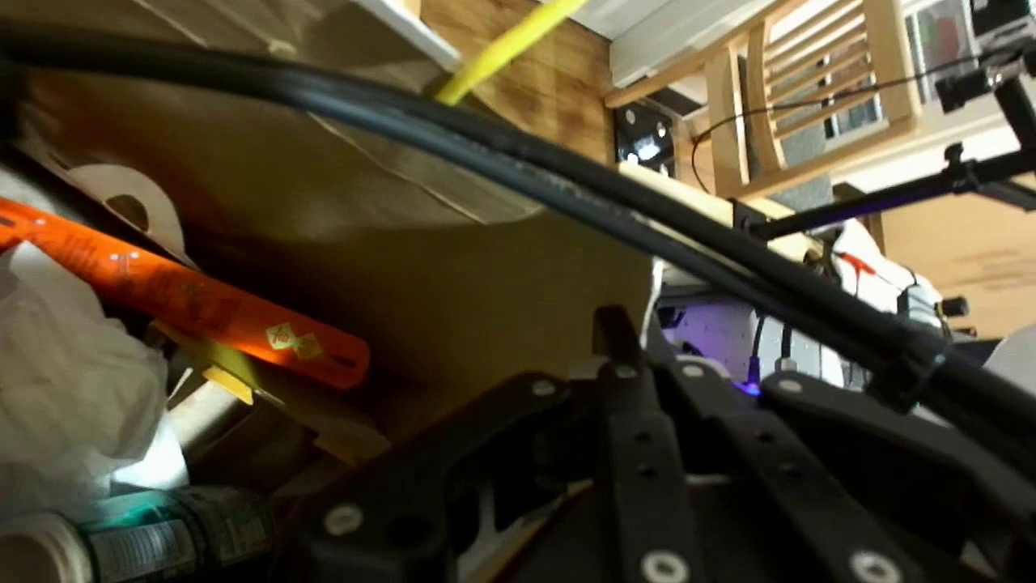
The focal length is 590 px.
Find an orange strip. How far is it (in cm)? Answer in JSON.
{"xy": [219, 300], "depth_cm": 23.5}
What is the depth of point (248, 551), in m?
0.235
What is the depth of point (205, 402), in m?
0.248
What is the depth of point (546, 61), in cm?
181.0
